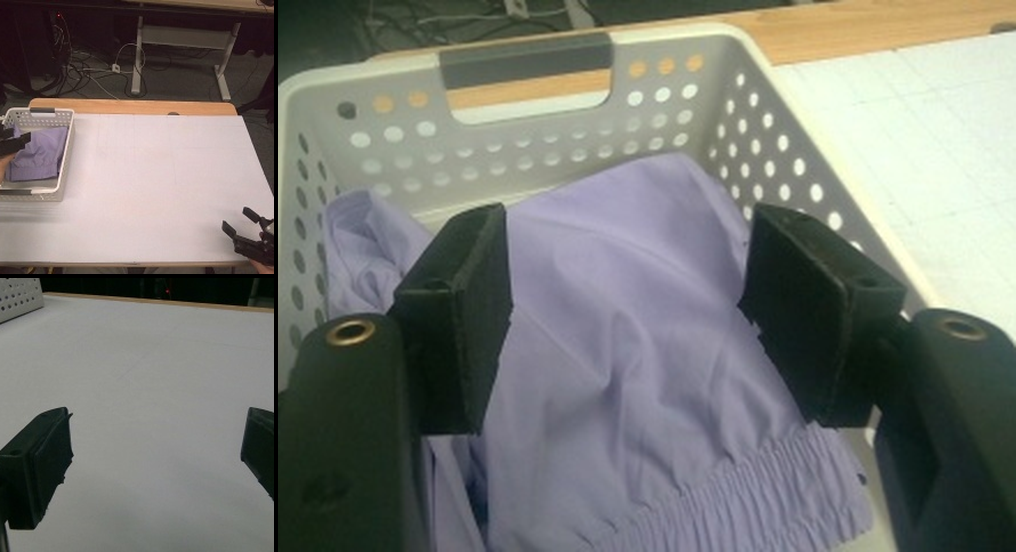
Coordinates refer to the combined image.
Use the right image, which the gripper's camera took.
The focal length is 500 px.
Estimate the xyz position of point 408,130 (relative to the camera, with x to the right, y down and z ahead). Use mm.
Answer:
(-111, -68, 222)

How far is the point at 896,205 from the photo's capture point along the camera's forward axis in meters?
0.310

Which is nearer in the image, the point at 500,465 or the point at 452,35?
the point at 500,465

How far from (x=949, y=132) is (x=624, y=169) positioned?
0.778ft

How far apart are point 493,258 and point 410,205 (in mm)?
190

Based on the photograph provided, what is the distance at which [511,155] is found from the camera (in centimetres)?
25.4

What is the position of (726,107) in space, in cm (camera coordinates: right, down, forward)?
(4.0, -8.7, 26.1)

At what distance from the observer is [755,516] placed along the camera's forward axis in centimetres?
17.8

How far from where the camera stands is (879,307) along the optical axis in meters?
0.080

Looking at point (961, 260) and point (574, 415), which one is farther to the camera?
point (961, 260)

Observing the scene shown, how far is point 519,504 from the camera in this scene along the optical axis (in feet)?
0.472

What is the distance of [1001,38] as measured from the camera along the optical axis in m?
0.426

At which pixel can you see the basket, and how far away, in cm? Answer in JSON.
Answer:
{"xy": [288, 230], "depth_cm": 15.9}

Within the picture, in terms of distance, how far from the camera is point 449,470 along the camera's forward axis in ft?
0.464

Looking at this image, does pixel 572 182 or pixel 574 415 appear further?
pixel 572 182

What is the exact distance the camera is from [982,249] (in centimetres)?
30.0

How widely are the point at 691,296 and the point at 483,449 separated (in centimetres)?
11.4

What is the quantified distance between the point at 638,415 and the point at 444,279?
0.413 feet
